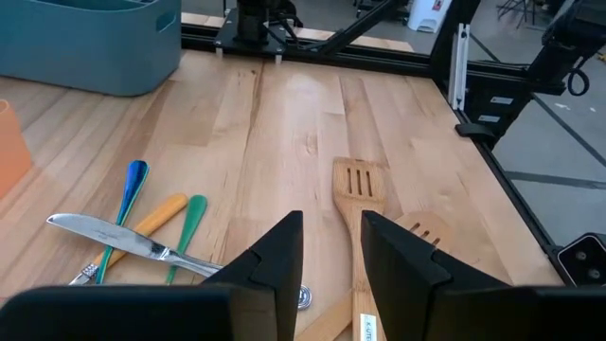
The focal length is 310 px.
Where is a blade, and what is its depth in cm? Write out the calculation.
Position in the image: (118, 237)
Opposite edges: (51, 215), (165, 252)
Span in pixels = sqrt((165 - 51)**2 + (252 - 215)**2) = 120 px
Physical span ~ 10.4 cm
Distance = focal length * physical span / span in pixels = 310 * 10.4 / 120 = 26.9 cm
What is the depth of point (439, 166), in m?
0.412
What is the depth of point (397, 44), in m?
0.720
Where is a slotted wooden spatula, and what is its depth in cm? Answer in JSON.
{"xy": [358, 189], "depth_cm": 35.4}
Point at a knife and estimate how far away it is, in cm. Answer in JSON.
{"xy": [175, 203], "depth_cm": 30.0}
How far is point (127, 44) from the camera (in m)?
0.371
